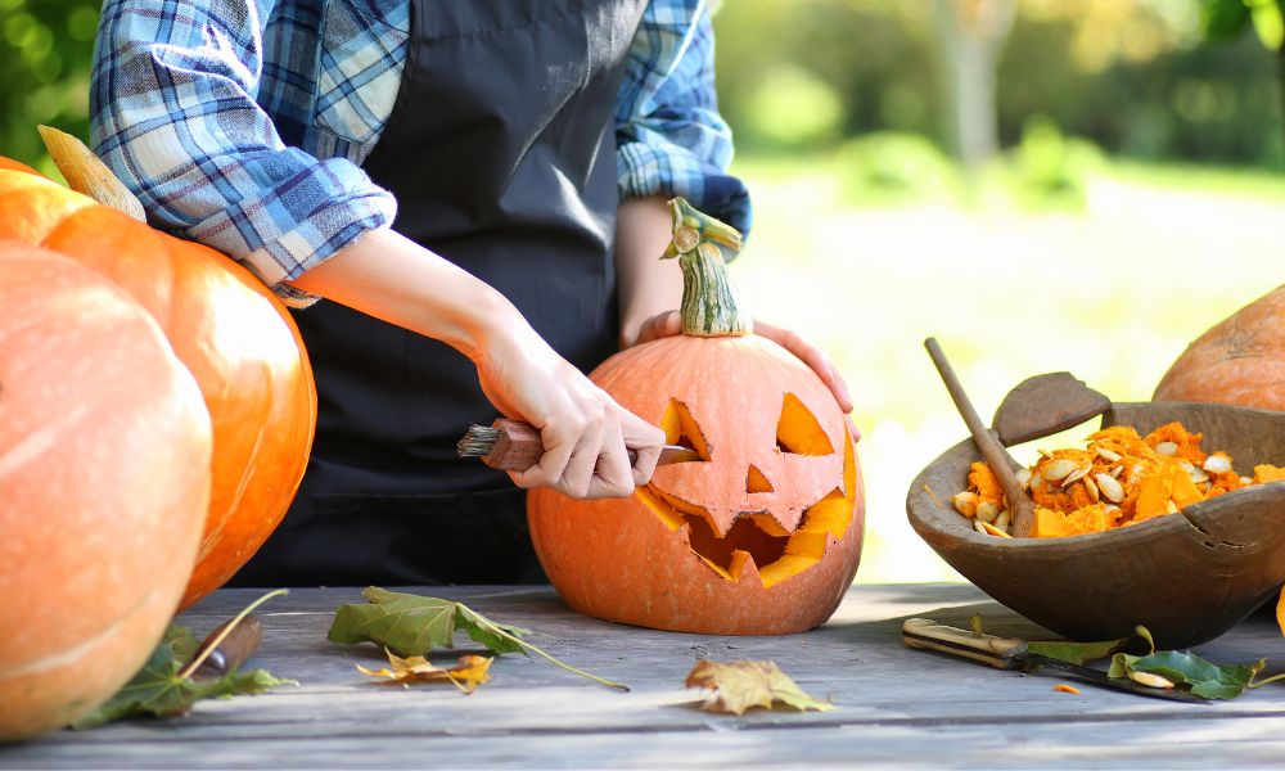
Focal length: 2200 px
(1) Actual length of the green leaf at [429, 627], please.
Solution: 0.19m
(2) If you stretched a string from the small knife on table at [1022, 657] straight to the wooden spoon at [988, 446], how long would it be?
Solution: 0.22m
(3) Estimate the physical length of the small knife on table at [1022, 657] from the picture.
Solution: 0.20m
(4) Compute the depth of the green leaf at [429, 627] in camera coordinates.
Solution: 1.34m
